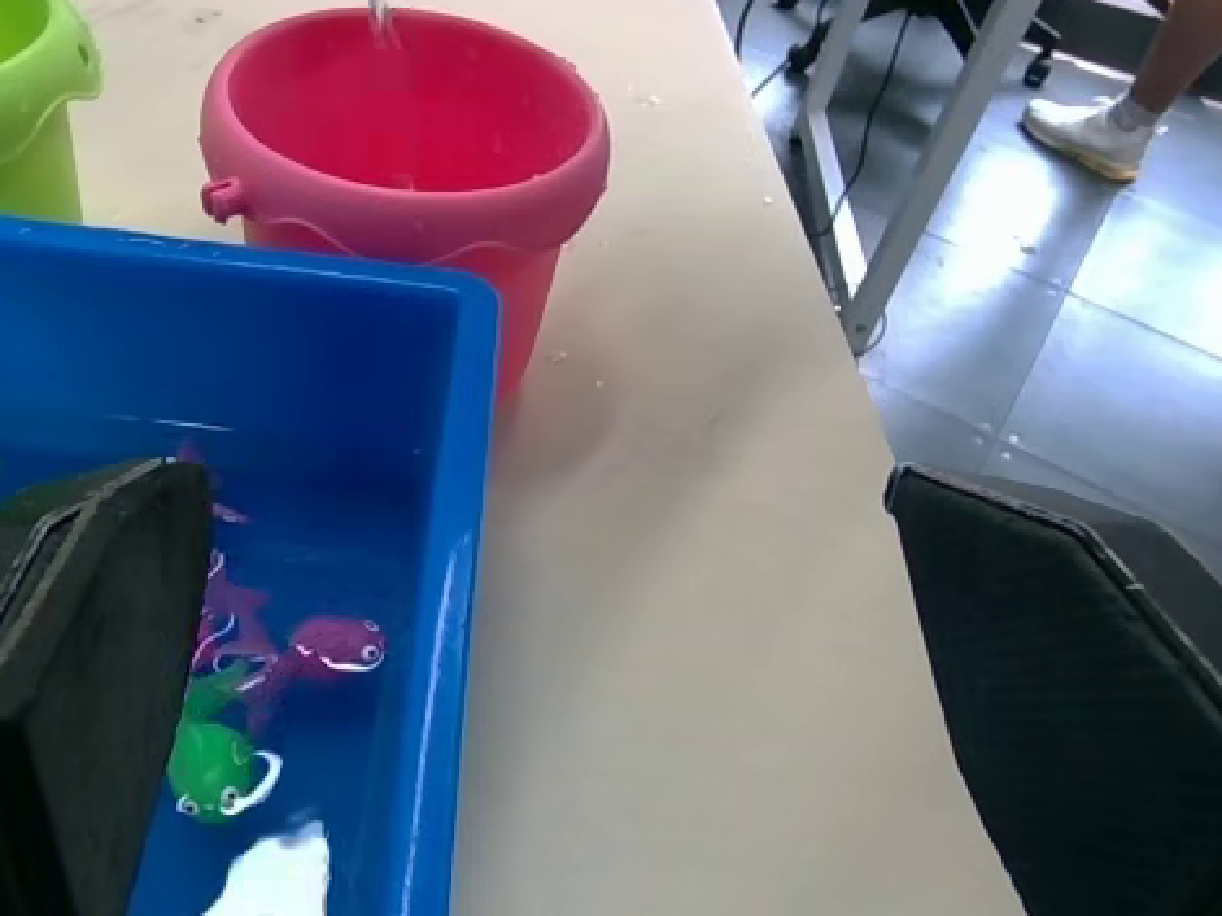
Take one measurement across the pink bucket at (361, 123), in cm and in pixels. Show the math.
True span ≈ 10.9 cm
Endpoints: (235, 47), (561, 245)
Span in the image = √((561 - 235)² + (245 - 47)²) = 381 px
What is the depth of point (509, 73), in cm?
31.9
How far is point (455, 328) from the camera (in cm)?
25.1
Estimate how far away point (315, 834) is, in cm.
21.6
